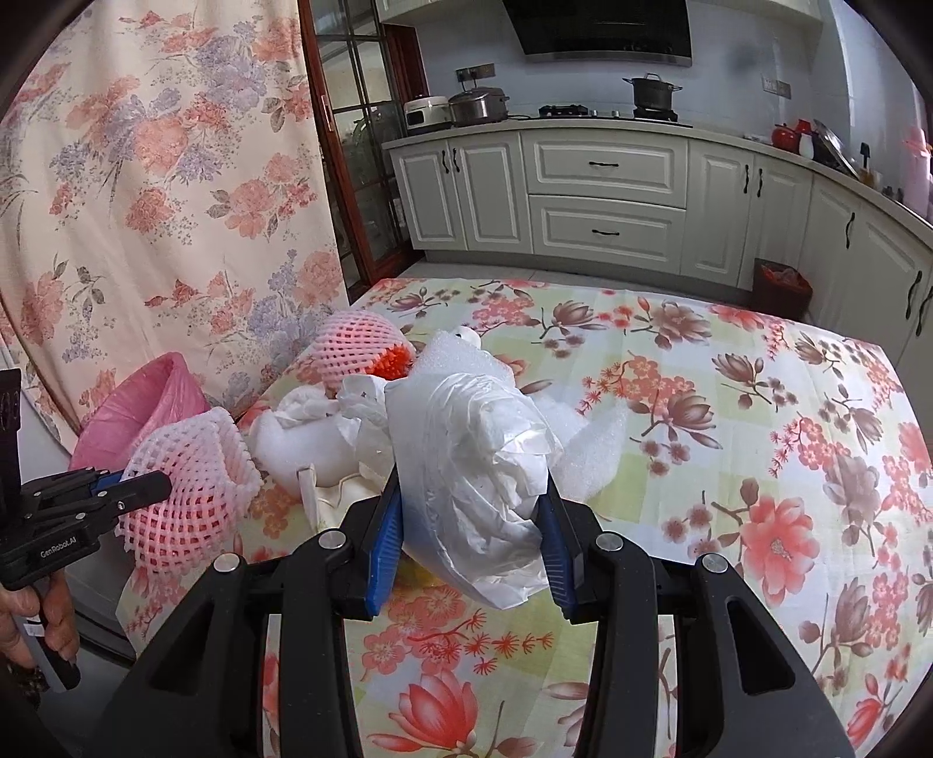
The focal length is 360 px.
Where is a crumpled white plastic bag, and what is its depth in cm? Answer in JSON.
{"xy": [472, 467], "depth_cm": 9.1}
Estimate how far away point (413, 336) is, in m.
0.407
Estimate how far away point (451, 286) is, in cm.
48.1
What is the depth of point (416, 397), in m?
0.114
